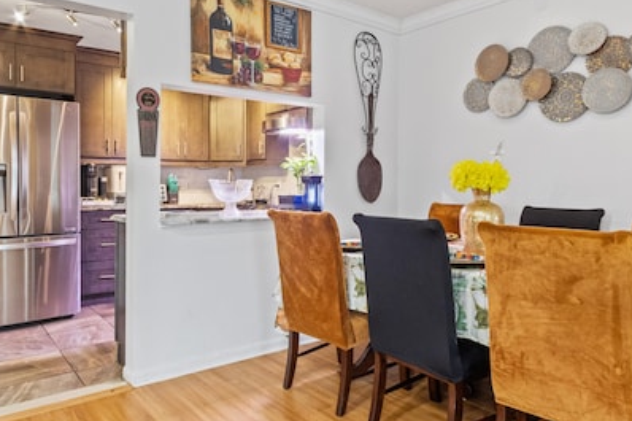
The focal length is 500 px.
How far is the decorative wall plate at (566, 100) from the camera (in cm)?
309.4
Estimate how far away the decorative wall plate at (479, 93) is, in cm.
360.9
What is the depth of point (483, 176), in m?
2.207
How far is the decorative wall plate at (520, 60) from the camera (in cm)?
333.4
